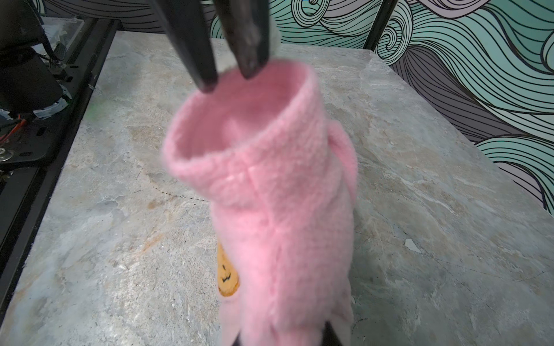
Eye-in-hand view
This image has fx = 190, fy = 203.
The z-distance from the camera to point [181, 78] is 15 inches.
As the crow flies, point [510, 112] to point [174, 241] is 25 inches.
Of point [152, 122] and point [456, 329], the one nearer the lens is point [456, 329].
Point [514, 277] sits 10 inches from the camera.
